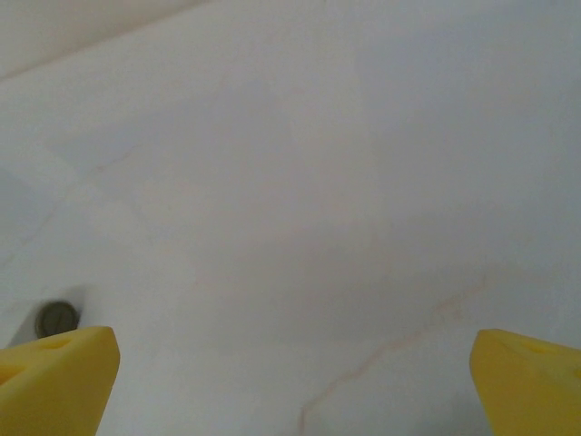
pixel (424, 360) z distance from camera:
14.8 cm
distance from camera to pixel (418, 292):
16.3 cm
distance from camera to pixel (447, 94):
21.9 cm
measured depth of pixel (199, 173):
25.5 cm
